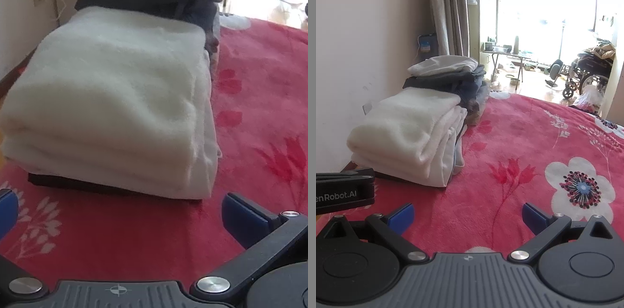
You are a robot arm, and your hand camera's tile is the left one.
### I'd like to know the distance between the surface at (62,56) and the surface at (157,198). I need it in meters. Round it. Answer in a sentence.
A straight line from the surface at (62,56) to the surface at (157,198) would be 0.21 m long.

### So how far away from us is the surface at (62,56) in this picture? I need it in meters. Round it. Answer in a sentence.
The distance from the camera to the surface at (62,56) is 0.34 m.

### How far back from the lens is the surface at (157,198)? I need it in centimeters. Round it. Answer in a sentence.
The surface at (157,198) lies at roughly 41 cm from the camera.

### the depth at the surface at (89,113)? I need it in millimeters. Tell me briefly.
The depth of the surface at (89,113) is 298 mm.

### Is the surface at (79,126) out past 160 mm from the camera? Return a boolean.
True

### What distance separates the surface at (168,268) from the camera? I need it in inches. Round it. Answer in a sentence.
Measured from the camera, the surface at (168,268) is 14 in away.

